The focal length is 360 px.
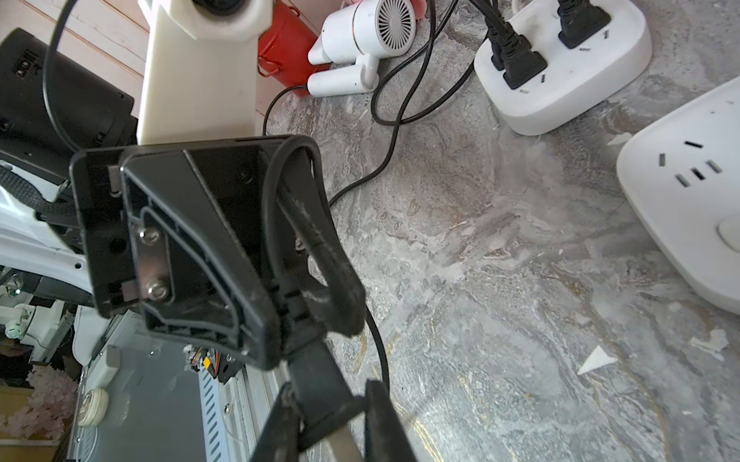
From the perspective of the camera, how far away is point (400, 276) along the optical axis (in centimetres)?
32.4

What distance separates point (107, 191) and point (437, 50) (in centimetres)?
35.9

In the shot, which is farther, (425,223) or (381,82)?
(381,82)

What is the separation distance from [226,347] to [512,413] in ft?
0.632

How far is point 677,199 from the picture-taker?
0.630 ft

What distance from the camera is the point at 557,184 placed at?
26.2cm

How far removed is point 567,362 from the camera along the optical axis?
226 mm

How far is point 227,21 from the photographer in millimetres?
120

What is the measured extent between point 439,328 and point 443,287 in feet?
0.098

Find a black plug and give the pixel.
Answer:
[322, 398]

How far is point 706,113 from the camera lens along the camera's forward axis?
0.195m

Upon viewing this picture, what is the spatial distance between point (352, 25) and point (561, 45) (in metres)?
0.241

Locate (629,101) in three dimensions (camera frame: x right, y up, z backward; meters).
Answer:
(0.171, 0.081, -0.249)

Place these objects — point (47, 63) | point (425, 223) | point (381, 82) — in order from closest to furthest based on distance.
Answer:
point (47, 63) → point (425, 223) → point (381, 82)

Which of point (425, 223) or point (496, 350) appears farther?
point (425, 223)

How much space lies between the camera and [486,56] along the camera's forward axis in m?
0.299

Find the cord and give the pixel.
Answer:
[274, 194]

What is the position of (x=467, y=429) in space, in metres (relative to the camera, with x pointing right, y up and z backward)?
(0.060, -0.118, -0.248)

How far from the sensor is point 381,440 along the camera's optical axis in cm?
7.7
